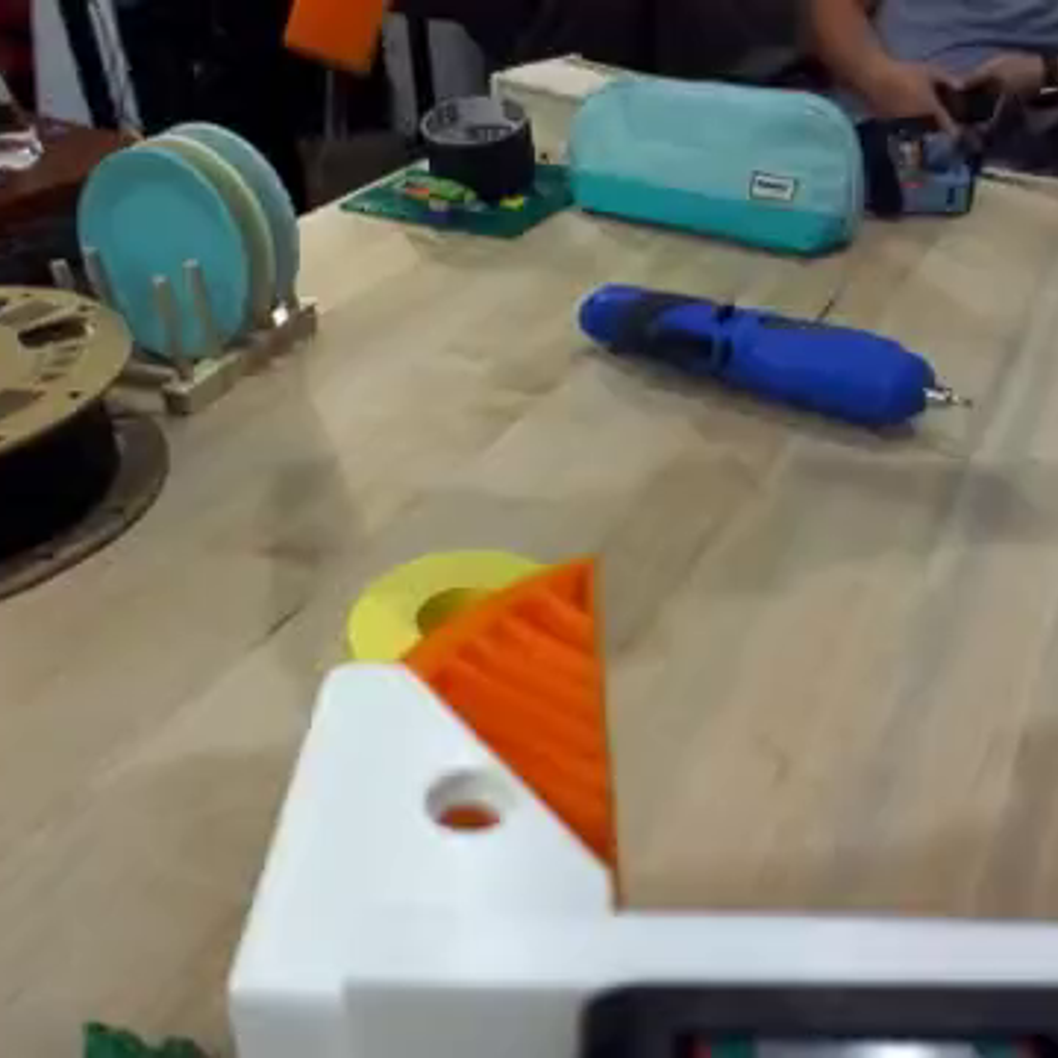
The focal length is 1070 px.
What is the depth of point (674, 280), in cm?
72.9
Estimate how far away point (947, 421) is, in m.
0.570
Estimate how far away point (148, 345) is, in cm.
62.0
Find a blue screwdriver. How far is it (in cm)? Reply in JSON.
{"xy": [841, 371], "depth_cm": 54.6}
